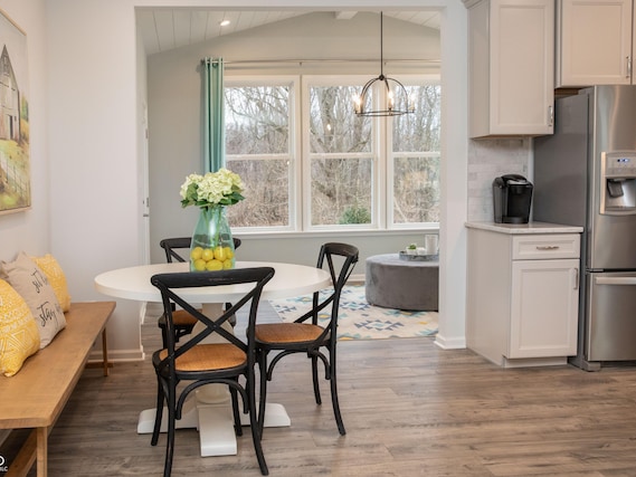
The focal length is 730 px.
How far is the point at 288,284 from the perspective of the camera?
3.21m

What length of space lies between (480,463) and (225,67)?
5.94 metres

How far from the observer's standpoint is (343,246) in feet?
12.0

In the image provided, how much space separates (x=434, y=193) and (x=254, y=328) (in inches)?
236

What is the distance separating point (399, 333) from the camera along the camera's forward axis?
5.56 m

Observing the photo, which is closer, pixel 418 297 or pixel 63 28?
pixel 63 28

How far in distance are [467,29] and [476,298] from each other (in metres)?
1.81

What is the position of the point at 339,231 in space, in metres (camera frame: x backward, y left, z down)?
(-8.36, -0.24, -0.08)

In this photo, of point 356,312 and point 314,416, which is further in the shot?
point 356,312

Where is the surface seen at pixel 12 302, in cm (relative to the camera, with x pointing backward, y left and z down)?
(-300, 124, 26)

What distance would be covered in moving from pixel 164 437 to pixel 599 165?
9.40 ft

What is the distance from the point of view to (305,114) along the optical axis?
323 inches

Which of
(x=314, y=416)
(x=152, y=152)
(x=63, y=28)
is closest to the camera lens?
(x=314, y=416)

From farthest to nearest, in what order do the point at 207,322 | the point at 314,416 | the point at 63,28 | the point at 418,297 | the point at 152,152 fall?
the point at 152,152
the point at 418,297
the point at 63,28
the point at 314,416
the point at 207,322

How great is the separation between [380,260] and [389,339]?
153 cm

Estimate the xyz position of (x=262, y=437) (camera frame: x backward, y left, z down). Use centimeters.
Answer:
(-329, 25, 89)

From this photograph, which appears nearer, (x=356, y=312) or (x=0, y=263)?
(x=0, y=263)

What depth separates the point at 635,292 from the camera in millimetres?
4389

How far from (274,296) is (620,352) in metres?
2.48

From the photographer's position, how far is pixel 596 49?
458cm

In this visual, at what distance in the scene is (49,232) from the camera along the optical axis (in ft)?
14.9

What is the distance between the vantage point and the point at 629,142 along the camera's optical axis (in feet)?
14.1

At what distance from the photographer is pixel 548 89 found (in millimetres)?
4639
